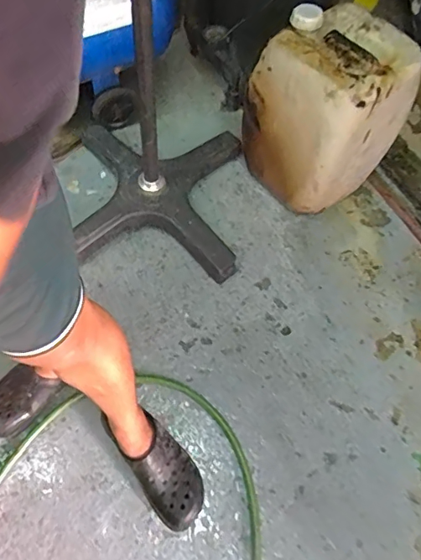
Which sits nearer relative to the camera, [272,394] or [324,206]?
[272,394]

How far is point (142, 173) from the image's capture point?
1235mm

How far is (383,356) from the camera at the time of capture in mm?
1189

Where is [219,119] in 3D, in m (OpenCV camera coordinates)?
(0.028, -0.518, 1.494)

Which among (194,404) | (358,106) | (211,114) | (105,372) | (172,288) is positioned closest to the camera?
(105,372)

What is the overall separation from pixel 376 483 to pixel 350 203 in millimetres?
701

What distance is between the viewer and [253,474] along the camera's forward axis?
3.458 ft

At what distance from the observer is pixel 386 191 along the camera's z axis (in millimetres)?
1368

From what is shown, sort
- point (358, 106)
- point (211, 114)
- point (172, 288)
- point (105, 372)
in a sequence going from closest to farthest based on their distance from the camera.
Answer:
point (105, 372) < point (358, 106) < point (172, 288) < point (211, 114)

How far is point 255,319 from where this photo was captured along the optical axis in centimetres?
119.9

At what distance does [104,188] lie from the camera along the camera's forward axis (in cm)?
136.4

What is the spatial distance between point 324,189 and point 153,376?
0.614 m

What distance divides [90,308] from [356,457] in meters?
0.693

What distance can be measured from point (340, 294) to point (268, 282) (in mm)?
179

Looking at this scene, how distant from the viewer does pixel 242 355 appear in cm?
115.7

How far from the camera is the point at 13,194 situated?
0.236m

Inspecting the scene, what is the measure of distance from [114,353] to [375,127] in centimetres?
76.2

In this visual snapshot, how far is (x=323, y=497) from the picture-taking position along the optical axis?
1.052 m

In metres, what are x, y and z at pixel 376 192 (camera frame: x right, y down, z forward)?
(0.469, -0.254, 1.385)

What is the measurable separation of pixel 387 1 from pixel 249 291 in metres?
1.495

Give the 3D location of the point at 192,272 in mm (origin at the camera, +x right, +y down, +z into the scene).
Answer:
(-49, -22, 1242)

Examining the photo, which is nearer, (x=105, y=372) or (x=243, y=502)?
(x=105, y=372)

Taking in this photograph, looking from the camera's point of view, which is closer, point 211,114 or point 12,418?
point 12,418
